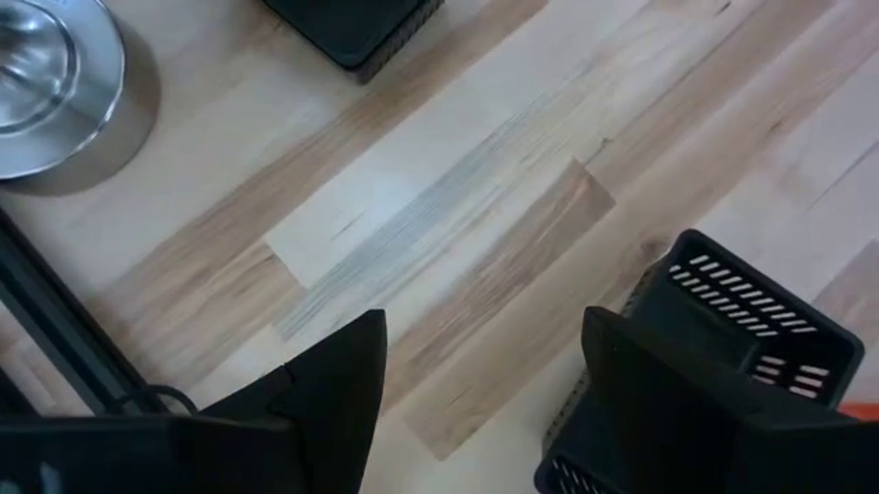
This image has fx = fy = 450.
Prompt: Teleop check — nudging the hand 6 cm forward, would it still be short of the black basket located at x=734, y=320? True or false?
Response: True.

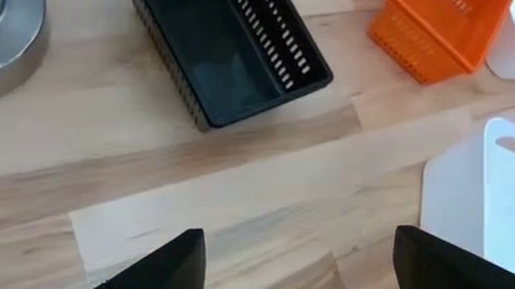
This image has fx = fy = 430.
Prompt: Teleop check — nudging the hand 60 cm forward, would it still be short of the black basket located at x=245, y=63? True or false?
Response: False.

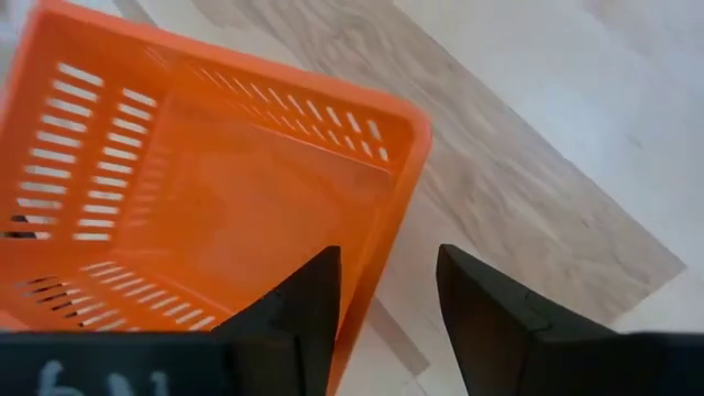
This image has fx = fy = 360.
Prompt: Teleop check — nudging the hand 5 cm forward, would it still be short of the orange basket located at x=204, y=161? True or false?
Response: True.

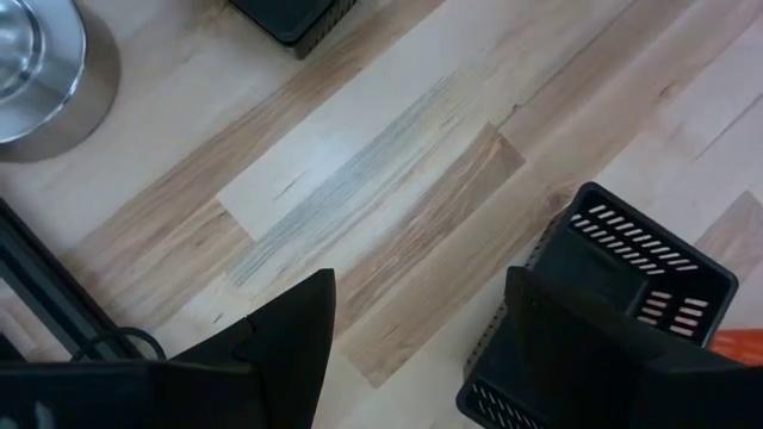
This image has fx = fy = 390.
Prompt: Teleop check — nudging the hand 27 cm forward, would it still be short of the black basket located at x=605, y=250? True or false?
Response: False.

